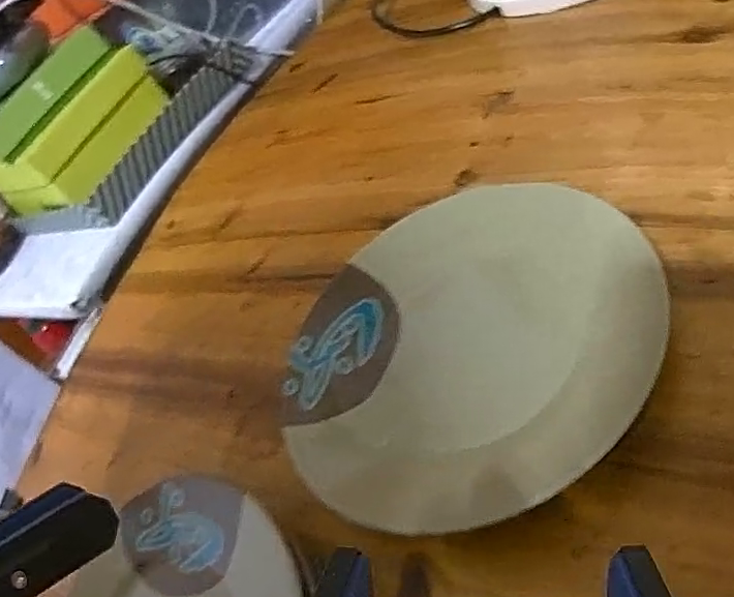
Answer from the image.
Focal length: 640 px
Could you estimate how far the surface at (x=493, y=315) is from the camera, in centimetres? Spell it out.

twenty-four centimetres

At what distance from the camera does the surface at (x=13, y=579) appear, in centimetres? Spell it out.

fifteen centimetres

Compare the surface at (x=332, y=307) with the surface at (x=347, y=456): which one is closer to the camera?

the surface at (x=347, y=456)

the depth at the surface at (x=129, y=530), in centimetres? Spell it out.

twenty-five centimetres

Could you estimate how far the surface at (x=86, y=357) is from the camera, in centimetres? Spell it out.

forty-two centimetres

